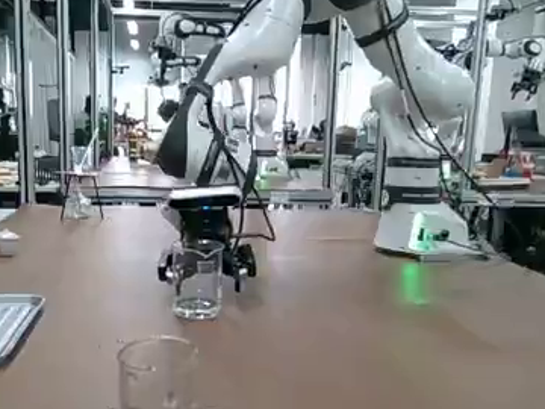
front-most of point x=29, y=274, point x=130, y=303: point x=130, y=303
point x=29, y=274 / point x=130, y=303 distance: 25.8 cm
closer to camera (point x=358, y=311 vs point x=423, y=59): point x=358, y=311
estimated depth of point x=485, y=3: 293.5 cm
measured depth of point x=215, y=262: 80.9 cm
